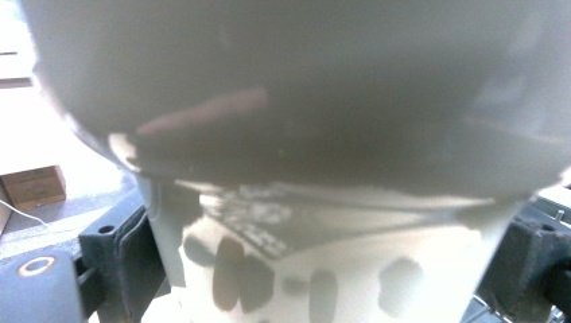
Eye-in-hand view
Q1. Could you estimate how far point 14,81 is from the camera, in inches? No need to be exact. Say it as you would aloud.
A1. Forty-one inches

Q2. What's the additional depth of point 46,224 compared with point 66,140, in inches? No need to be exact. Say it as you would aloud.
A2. Eleven inches

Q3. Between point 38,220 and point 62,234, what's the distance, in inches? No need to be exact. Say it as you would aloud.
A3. Eight inches

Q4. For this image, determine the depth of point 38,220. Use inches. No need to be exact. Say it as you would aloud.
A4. Fifty-eight inches

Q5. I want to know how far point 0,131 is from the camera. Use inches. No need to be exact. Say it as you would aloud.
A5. Forty-two inches

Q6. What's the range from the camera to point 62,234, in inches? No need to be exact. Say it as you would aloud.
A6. Fifty-five inches

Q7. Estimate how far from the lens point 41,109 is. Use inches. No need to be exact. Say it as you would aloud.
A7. Forty-three inches

